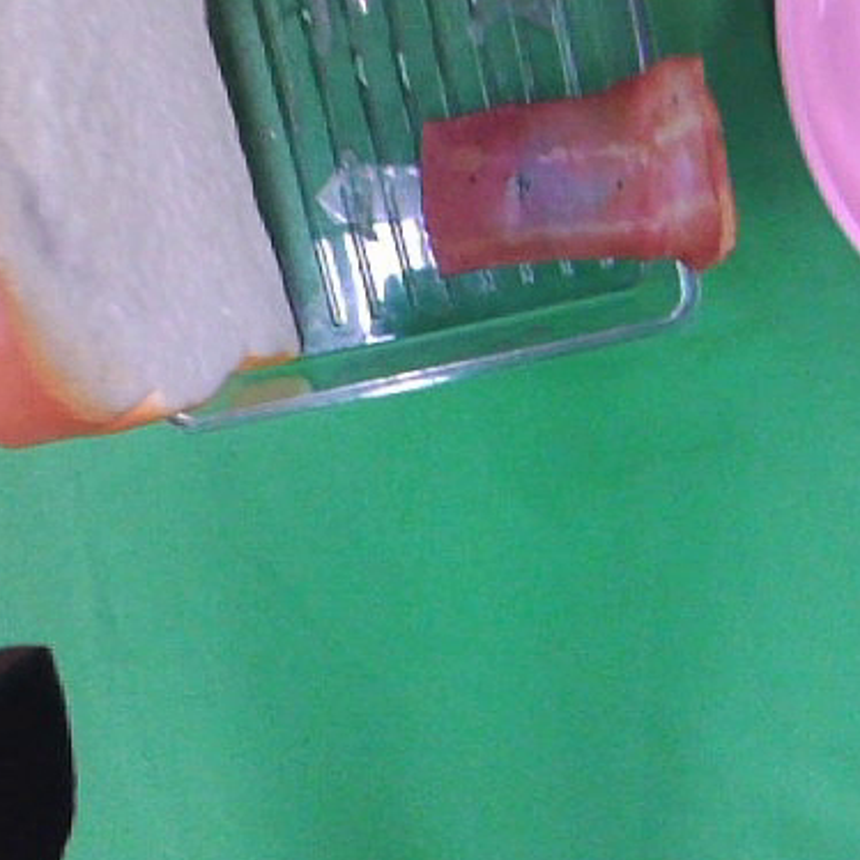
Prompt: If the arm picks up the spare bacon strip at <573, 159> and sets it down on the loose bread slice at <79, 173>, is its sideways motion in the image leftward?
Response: yes

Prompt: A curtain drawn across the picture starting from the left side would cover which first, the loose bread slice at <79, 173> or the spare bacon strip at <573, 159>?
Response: the loose bread slice

